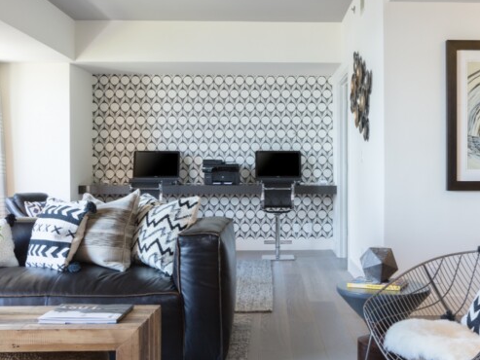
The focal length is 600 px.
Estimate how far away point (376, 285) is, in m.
2.562
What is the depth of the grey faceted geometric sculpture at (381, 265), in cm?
273.2
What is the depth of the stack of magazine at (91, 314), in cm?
222.3
